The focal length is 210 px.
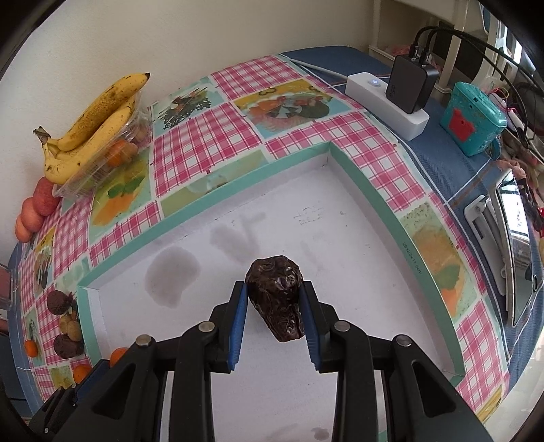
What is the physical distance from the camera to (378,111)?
0.21 metres

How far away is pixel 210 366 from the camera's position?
0.197 ft

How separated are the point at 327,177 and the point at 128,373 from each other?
19.2 cm

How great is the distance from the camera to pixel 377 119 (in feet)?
0.67

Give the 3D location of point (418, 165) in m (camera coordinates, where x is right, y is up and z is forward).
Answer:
(0.158, 0.062, 0.180)

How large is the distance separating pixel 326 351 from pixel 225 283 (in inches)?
4.23

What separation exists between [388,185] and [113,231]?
0.967 feet

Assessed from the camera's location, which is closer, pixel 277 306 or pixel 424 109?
pixel 277 306

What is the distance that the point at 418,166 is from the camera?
18.0 cm

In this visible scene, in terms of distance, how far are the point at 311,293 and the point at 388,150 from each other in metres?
0.17

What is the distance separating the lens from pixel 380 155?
18.7 centimetres

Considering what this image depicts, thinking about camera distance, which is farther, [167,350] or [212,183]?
[212,183]

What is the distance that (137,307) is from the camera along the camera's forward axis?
0.508 ft

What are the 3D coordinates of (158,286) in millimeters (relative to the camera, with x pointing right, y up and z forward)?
(-102, -57, 161)

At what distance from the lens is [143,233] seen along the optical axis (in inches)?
5.97

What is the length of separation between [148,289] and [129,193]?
121mm

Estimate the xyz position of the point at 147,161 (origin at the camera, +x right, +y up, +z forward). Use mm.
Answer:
(-159, 79, 227)

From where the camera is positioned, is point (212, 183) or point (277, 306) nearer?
point (277, 306)

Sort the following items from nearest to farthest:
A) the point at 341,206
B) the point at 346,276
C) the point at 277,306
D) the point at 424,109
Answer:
the point at 277,306, the point at 346,276, the point at 341,206, the point at 424,109

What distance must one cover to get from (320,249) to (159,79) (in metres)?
0.39

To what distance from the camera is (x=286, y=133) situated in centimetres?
20.4

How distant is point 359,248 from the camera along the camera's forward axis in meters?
0.15

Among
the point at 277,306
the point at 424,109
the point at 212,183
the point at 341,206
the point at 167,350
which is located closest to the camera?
the point at 167,350
